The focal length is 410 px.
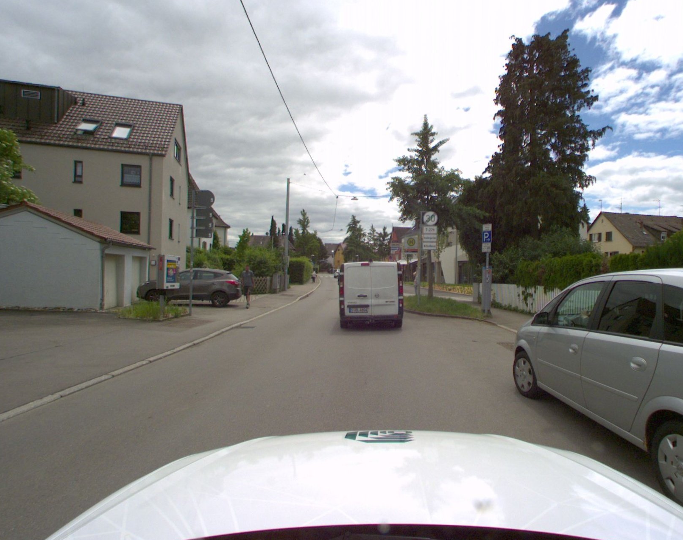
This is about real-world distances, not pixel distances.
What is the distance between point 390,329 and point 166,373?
6343mm

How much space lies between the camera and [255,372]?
22.5 ft

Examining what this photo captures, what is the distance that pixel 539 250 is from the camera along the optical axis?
16725 millimetres

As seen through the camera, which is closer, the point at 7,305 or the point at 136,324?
the point at 136,324

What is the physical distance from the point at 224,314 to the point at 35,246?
6220mm

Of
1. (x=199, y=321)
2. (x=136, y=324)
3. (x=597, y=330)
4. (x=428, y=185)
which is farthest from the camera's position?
(x=428, y=185)

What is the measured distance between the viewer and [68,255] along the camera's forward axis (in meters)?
14.2

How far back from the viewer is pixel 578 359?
3.75m

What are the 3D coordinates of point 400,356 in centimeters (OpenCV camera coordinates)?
(114, 162, 768)

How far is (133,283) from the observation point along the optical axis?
19.4m

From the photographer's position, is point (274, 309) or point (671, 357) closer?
point (671, 357)

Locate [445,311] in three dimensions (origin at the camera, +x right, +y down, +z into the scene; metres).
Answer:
(3.94, 1.54, 15.03)

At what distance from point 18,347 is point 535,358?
9087 mm

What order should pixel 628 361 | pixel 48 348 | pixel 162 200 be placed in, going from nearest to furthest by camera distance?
pixel 628 361 → pixel 48 348 → pixel 162 200

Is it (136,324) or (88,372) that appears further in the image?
(136,324)

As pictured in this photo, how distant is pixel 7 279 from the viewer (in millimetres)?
13910

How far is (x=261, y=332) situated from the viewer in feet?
37.9

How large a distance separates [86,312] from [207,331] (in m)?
5.22

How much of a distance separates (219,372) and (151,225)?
70.2 feet

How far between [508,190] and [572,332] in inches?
695

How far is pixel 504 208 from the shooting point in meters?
20.5

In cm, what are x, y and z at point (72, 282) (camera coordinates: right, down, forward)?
(-875, 41, 1428)

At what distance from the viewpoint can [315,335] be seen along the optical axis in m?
10.8
